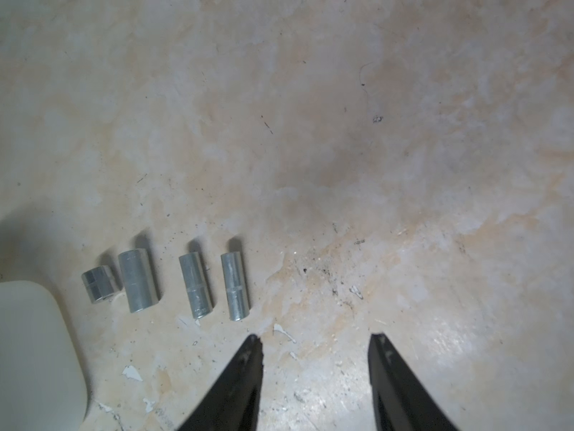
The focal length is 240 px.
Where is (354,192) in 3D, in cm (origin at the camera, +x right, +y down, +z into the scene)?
(5.3, -1.7, 18.0)

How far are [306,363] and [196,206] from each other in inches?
5.87

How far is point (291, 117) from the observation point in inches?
7.64

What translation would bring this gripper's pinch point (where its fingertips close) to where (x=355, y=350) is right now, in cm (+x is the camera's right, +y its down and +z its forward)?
(4.3, 4.4, 8.2)

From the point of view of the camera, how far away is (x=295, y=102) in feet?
0.64

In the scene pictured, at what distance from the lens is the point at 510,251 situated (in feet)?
0.50

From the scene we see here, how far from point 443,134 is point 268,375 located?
0.22 m

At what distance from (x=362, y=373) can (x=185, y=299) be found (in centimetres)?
15.4

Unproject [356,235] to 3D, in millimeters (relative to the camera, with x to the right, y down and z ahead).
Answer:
(54, 14, 179)

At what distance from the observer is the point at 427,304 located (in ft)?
0.54

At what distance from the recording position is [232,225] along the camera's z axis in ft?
0.68

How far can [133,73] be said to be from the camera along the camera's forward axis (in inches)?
9.28

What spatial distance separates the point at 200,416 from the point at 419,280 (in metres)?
0.15

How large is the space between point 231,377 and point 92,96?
0.28 metres

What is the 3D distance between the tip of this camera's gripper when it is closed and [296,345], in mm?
104

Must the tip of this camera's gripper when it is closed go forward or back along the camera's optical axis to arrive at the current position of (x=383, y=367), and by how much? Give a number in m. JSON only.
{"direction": "back", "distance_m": 0.028}

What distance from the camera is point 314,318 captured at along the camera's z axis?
186mm

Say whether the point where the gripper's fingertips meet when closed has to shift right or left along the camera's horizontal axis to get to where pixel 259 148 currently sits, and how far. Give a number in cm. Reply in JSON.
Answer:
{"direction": "left", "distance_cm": 3.0}

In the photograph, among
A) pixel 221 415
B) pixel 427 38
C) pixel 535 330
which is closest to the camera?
pixel 221 415

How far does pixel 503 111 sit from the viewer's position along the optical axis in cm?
15.4

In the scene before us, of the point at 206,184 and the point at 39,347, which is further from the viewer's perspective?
the point at 39,347

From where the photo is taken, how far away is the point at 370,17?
179 mm

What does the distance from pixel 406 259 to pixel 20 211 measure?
0.37m

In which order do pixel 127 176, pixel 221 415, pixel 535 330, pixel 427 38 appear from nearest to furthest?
pixel 221 415
pixel 535 330
pixel 427 38
pixel 127 176

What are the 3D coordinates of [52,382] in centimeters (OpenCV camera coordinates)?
(-20.7, 13.8, 23.6)

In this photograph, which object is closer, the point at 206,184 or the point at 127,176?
the point at 206,184

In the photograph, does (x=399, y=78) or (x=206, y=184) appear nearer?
(x=399, y=78)
